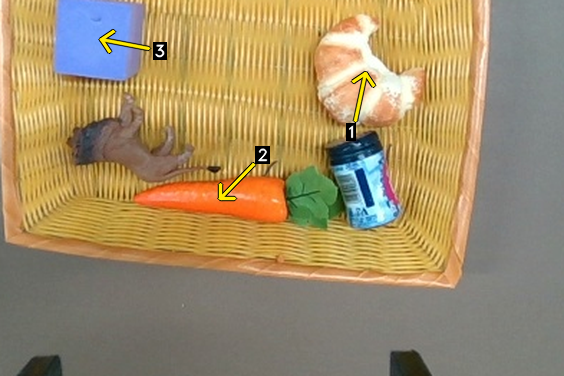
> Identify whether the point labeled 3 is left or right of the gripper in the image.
Left
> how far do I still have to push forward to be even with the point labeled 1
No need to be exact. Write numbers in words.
Twelve inches
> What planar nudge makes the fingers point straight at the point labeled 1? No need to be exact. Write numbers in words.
Right four inches and up four inches
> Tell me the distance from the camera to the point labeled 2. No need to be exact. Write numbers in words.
Twenty inches
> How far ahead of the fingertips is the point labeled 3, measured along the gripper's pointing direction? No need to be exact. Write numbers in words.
Twelve inches
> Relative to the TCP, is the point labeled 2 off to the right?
Nope
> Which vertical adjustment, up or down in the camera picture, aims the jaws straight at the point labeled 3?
Up
